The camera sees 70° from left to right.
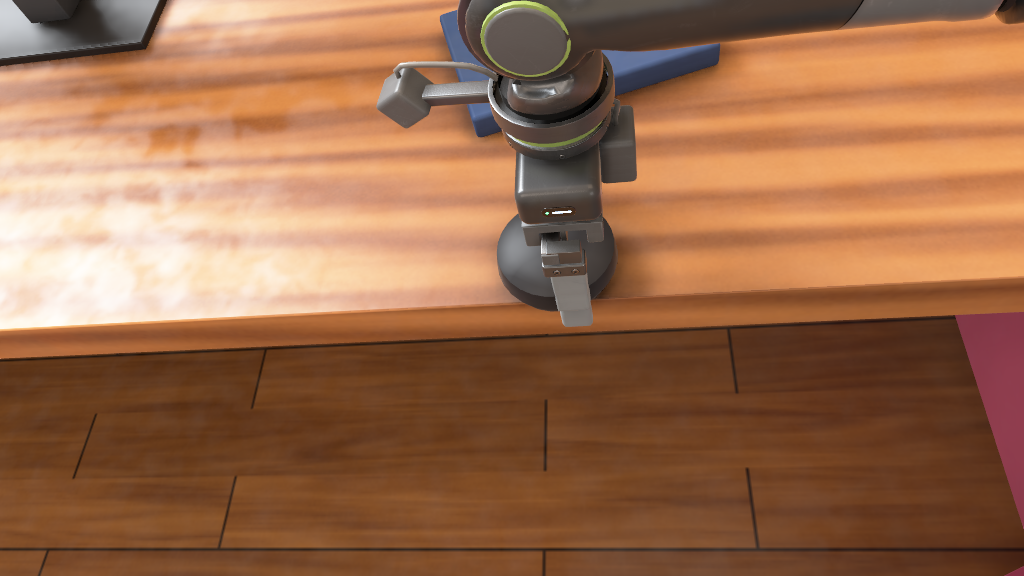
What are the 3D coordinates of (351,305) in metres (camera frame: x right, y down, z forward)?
(-0.124, 0.014, 0.570)

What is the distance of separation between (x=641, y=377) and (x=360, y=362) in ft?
1.762

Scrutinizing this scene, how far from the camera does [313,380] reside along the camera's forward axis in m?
1.425

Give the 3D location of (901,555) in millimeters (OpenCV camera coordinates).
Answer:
(582, 399, 1101)

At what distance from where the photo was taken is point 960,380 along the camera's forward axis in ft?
4.012

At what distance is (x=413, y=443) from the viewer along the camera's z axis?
4.338ft

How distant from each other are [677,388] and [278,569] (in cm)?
74.8

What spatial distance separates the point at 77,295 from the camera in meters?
0.621

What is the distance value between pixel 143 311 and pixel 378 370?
2.710ft

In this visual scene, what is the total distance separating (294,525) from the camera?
127.8 centimetres

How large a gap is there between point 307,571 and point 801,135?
1.048 meters

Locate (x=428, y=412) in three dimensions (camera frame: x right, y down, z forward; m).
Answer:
(-0.153, 0.228, 1.350)

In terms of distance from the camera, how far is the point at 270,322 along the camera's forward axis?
0.585 meters

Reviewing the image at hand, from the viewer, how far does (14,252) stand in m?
0.660

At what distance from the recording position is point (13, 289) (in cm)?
63.7

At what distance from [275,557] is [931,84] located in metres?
1.171

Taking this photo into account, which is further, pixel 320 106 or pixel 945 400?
pixel 945 400

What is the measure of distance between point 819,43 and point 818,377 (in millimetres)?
773

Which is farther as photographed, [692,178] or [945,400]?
[945,400]

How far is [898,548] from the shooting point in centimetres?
110.6

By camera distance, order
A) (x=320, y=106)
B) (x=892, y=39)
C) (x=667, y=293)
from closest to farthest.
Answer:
1. (x=667, y=293)
2. (x=892, y=39)
3. (x=320, y=106)

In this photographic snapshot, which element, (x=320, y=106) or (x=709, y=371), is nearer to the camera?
(x=320, y=106)

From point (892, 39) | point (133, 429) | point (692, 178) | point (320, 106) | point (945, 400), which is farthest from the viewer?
point (133, 429)
